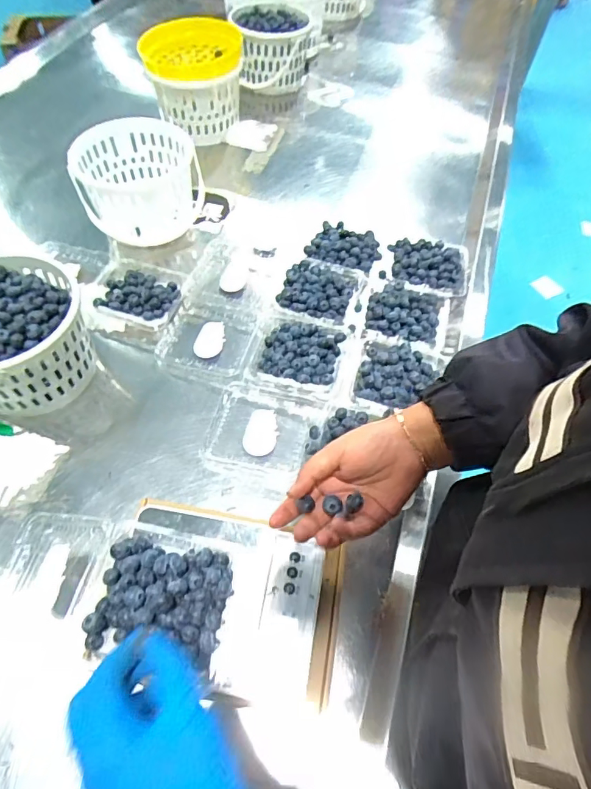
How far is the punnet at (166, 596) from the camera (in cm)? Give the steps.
Endpoints: (86, 616), (216, 647)
Actual size ≈ 11.3 cm
Size in the image = sqrt((216 - 86)^2 + (647 - 616)^2) = 134 px
Focal length ≈ 470 px
Depth = focal length * actual size / size in the image = 470 * 11.3 / 134 = 39.6 cm
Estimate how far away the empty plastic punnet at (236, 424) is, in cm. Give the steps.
Endpoints: (217, 410), (310, 441)
Actual size ≈ 12.0 cm
Size in the image = sqrt((310 - 217)^2 + (441 - 410)^2) = 98 px
Depth = focal length * actual size / size in the image = 470 * 12.0 / 98 = 57.6 cm
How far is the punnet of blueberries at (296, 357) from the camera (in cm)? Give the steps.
Endpoints: (264, 341), (337, 362)
Actual size ≈ 10.0 cm
Size in the image = sqrt((337 - 264)^2 + (362 - 341)^2) = 76 px
Depth = focal length * actual size / size in the image = 470 * 10.0 / 76 = 61.8 cm
